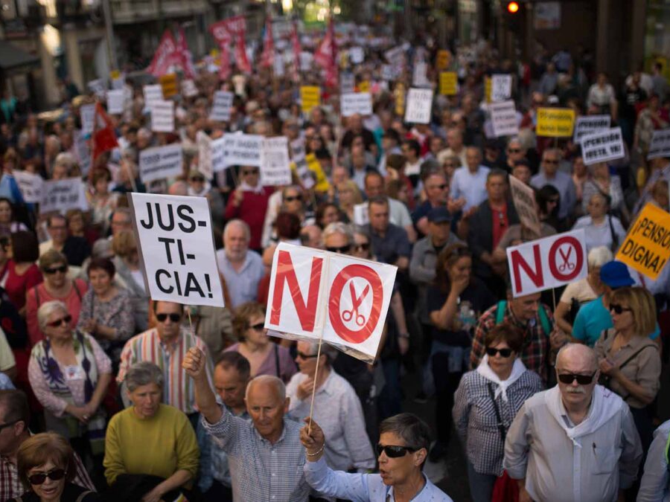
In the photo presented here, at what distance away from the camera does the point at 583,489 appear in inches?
165

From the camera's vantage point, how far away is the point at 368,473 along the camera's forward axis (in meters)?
4.54

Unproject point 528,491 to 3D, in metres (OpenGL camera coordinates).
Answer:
(0.98, -1.21, -4.41)

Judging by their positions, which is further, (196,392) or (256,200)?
(256,200)

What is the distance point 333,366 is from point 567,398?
1.92 m

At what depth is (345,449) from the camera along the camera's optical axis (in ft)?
16.2

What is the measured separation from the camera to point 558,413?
165 inches

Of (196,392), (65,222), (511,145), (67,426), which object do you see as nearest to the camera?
(196,392)

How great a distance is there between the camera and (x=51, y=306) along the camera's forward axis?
566cm

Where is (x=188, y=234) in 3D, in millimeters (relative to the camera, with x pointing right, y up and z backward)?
(-780, 87, -4616)

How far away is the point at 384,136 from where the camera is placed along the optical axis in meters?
12.7

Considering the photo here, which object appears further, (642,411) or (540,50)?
(540,50)

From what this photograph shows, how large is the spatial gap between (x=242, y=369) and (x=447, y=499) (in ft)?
4.91

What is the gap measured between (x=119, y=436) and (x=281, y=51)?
35785mm

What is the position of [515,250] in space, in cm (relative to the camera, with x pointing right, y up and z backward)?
(118, 0, -570)

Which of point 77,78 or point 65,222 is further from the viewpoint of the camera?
point 77,78

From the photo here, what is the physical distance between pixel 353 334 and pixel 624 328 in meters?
1.88

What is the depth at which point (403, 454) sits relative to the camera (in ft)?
12.4

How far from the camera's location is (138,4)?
5404 centimetres

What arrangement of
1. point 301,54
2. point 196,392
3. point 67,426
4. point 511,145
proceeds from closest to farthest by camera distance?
point 196,392
point 67,426
point 511,145
point 301,54

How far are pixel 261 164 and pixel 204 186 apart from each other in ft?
2.59

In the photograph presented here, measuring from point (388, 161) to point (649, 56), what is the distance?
1328 centimetres

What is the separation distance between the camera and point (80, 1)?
44.9 meters
